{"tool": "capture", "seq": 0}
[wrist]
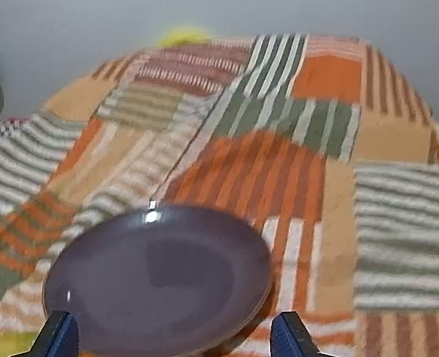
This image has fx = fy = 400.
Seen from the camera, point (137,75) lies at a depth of 68 cm.
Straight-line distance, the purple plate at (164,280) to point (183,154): 22 cm.
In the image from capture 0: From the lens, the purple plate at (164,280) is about 33 cm away.
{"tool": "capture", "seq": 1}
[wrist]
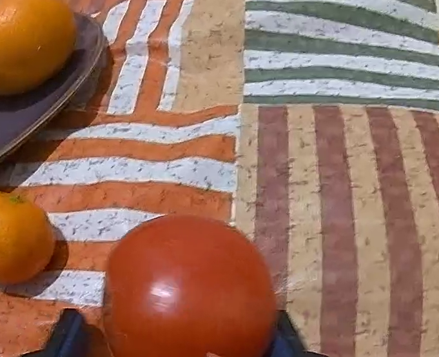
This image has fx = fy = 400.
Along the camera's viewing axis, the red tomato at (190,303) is 9 cm out.
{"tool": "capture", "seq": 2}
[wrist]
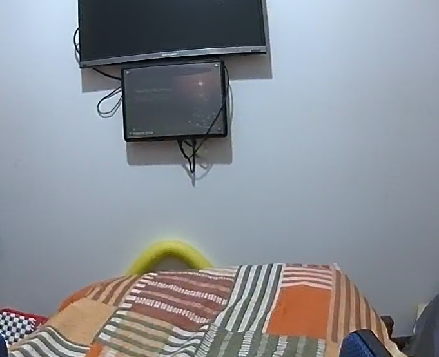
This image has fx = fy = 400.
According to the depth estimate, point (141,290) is 80 cm from the camera.
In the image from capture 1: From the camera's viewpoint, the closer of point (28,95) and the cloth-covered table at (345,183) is the cloth-covered table at (345,183).
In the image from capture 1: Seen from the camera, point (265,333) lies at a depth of 10 cm.
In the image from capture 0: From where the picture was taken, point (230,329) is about 26 cm away.
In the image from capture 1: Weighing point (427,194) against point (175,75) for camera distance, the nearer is point (427,194).
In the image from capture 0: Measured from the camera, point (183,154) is 51 cm away.
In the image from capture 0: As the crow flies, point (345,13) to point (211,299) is 132 cm.
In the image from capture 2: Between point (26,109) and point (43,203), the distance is 42 cm.
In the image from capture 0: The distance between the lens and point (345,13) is 132 cm.
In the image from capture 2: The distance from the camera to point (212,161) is 155 cm.
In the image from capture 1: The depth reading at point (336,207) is 14 cm.
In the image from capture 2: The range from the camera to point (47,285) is 164 cm.
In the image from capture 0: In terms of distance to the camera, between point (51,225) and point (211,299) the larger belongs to point (51,225).
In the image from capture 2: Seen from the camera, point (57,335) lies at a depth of 63 cm.
